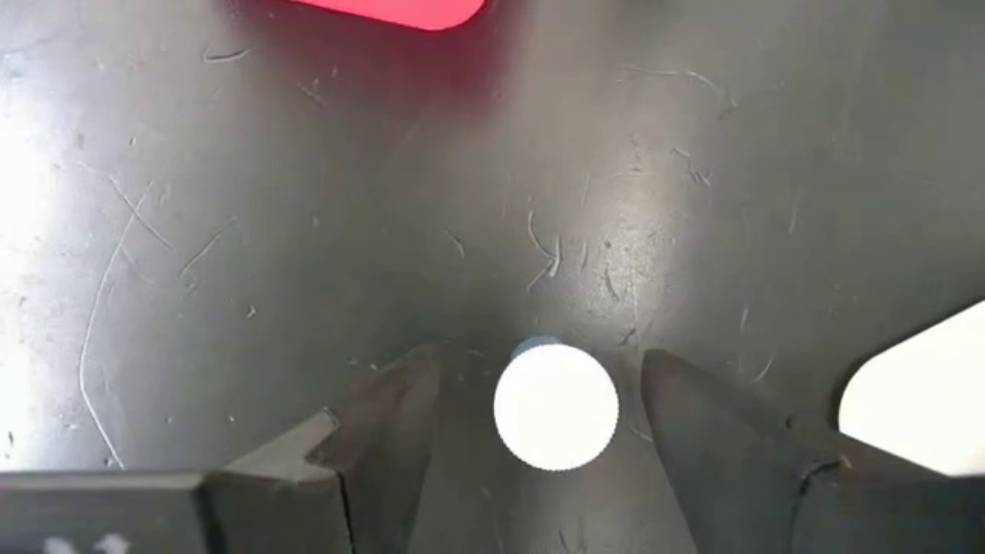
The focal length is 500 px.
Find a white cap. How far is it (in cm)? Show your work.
Position in the image: (556, 405)
Endpoints: (556, 345), (556, 470)
Apparent size = 470 − 345 = 125 px
True size ≈ 2.7 cm
Distance from the camera = focal length × true size ÷ apparent size = 500 × 2.7 ÷ 125 = 10.8 cm
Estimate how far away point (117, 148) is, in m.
0.175
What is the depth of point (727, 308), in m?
0.165
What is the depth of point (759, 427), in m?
0.069
